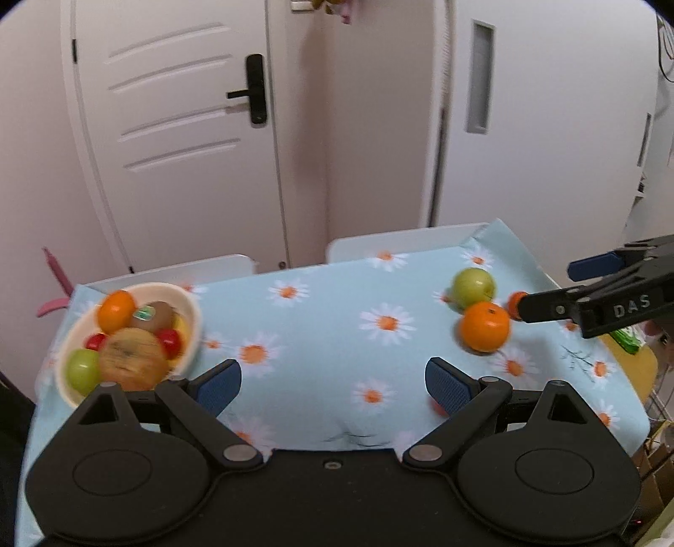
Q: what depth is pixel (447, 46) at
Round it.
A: Depth: 34cm.
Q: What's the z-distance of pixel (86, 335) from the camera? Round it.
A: I'd estimate 31cm.
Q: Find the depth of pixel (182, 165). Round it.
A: Pixel (182, 165) sits about 106cm away.
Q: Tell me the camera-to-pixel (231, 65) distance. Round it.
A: Roughly 87cm from the viewpoint.
